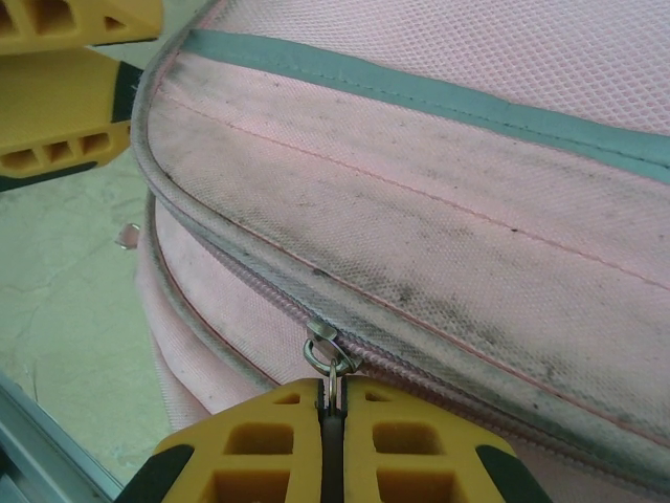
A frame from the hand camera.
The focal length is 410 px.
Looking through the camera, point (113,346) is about 9.8 in away.
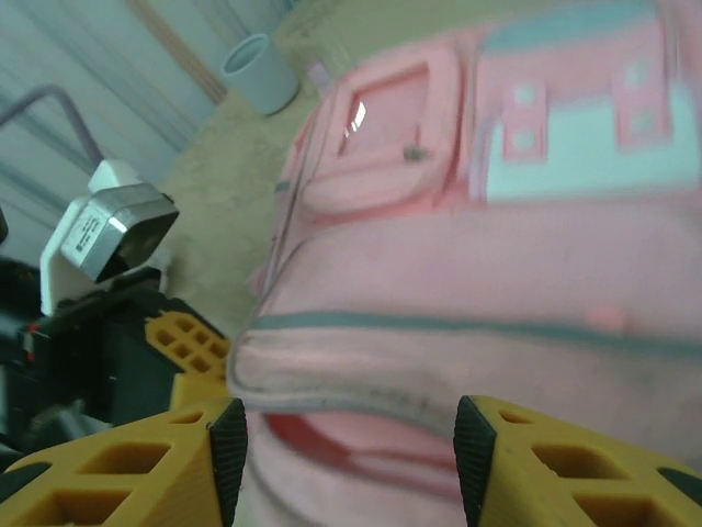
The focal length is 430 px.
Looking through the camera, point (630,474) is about 2.4 in away.
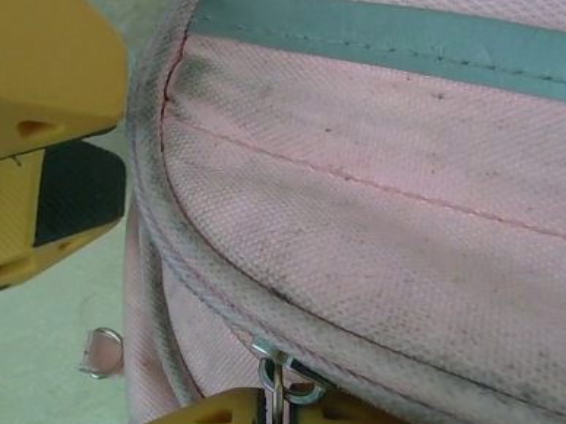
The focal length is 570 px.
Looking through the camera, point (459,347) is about 2.9 in away.
